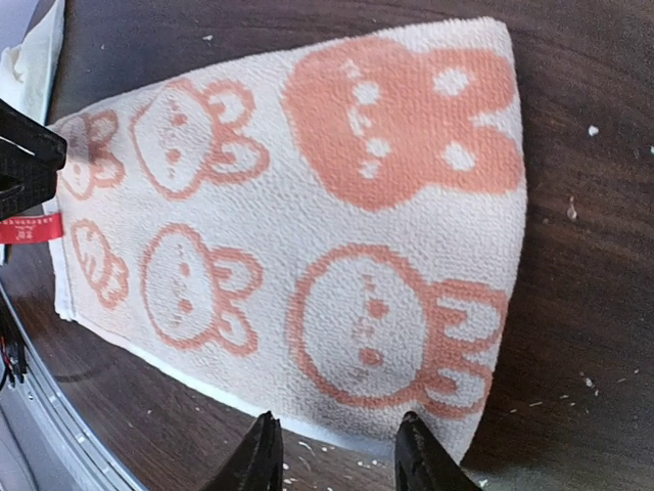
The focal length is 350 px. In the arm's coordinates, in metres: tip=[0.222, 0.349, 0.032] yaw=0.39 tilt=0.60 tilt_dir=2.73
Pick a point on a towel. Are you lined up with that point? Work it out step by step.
Towel: pixel (293, 224)
Spot straight below the gripper: (349, 417)
Offset right in the image ≈ -0.016 m
Offset up in the image ≈ 0.061 m
Image right, in the arm's axes = (cos(yaw), sin(yaw)) = (cos(0.39), sin(0.39)) = (0.925, 0.380)
Image up, in the arm's axes = (-sin(yaw), cos(yaw)) = (-0.380, 0.925)
Move = offset right × image right + offset up × image up = -0.016 × (0.925, 0.380) + 0.061 × (-0.380, 0.925) = (-0.038, 0.050) m
Target = tip + move = (0.222, 0.349) + (-0.038, 0.050) = (0.184, 0.399) m
Distance to move = √((-0.038)² + 0.050²) = 0.063 m
Lined up (within 0.02 m)? 0.063 ≥ 0.02, so no
